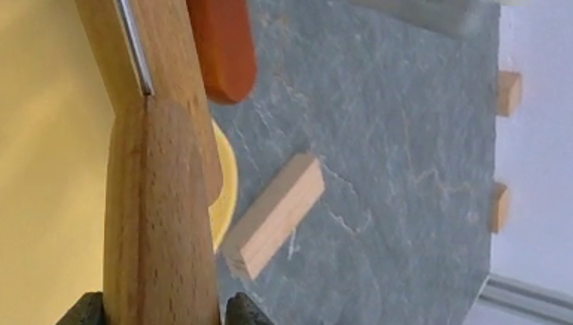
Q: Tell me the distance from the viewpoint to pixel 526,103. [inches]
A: 26.1 inches
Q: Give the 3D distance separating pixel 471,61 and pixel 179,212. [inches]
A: 18.5 inches
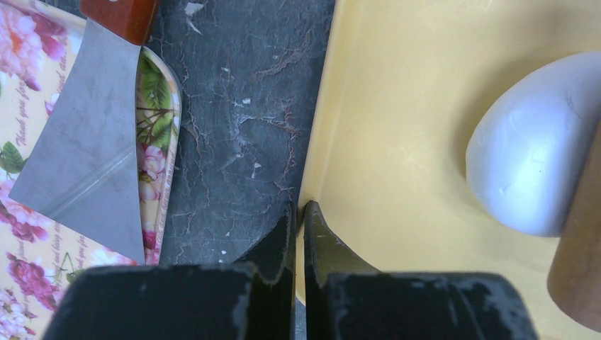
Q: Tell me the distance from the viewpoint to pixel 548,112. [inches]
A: 3.8 inches
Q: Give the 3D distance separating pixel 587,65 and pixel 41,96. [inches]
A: 8.6 inches
